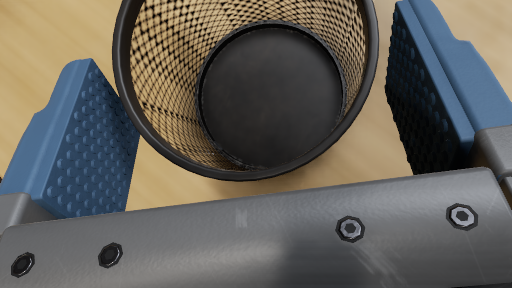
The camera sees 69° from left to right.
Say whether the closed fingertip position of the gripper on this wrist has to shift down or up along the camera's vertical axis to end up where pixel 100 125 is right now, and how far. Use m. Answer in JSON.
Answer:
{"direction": "down", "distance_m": 0.018}

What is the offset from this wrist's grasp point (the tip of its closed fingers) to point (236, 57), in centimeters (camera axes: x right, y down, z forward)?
(-0.8, -2.5, 8.0)

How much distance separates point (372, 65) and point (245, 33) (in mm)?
117

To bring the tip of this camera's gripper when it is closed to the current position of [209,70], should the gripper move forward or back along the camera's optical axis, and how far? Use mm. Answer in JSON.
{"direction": "forward", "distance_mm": 82}

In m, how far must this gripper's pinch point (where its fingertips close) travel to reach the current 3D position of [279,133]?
0.079

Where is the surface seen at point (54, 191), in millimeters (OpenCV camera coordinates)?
(-50, 12, 93)

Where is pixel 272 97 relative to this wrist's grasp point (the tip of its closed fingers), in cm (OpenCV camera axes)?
(1.2, -0.2, 7.6)

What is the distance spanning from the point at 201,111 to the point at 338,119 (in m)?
0.075

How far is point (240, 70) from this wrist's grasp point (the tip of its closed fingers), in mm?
81

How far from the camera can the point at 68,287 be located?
0.216ft

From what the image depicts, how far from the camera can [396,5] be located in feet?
0.352

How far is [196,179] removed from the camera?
0.212m

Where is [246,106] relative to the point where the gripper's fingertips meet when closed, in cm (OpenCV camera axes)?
(-0.2, 0.3, 7.8)

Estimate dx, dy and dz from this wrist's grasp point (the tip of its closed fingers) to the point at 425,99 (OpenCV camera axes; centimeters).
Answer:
(4.6, 1.3, -3.5)

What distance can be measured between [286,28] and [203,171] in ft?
0.401

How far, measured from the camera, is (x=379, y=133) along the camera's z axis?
7.87 inches

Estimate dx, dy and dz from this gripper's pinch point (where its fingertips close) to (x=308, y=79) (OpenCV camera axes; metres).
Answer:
(0.032, -0.011, 0.074)

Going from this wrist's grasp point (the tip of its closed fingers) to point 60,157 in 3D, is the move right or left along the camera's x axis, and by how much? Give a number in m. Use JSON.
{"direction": "left", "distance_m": 0.049}

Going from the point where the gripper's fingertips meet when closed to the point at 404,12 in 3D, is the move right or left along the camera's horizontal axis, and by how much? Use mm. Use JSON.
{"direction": "right", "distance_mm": 44}

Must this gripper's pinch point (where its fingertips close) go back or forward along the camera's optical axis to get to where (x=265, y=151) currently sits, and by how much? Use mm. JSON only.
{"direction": "forward", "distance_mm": 76}
